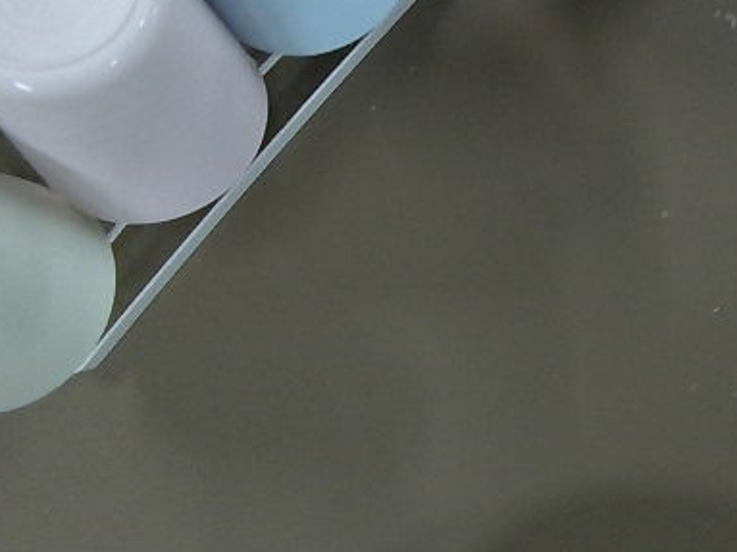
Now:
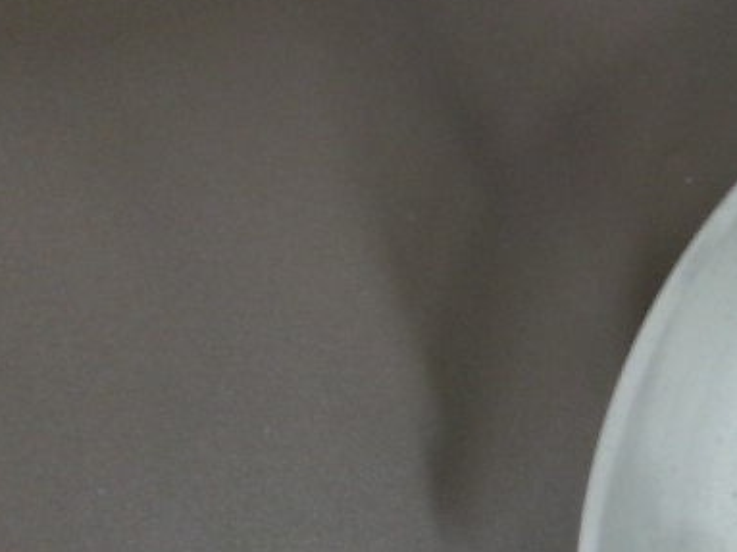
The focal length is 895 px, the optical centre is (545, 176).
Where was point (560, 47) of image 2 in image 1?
[413, 513]
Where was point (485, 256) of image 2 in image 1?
out of view
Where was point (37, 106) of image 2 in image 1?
[188, 470]
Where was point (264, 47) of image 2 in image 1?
[291, 475]
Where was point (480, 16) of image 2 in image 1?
[384, 489]
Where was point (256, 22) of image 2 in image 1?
[292, 463]
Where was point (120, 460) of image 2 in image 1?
out of view
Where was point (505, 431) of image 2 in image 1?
out of view
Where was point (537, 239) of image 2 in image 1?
out of view
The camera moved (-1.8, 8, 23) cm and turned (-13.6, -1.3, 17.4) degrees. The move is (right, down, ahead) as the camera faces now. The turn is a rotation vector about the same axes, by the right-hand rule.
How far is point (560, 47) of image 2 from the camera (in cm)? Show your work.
Match in image 1: (413, 513)
Lens distortion: small
Corrected for the turn = (413, 513) rotated by (13.6, 1.3, -17.4) degrees = (510, 308)
Parallax in y = 308 - 47 = 261 px
Pixels from centre = 308 - 176 = 132 px
Depth = (focal length × move down - pixels from centre × move ahead) / parallax = (895 × 8 - 132 × 23) / 261 = (7160 - 3036) / 261 = 4124 / 261 = 15.8 cm
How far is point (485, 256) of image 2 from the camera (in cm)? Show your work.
Match in image 1: out of view, so can't triangulate
Depth by eye ≈ 16.0 cm
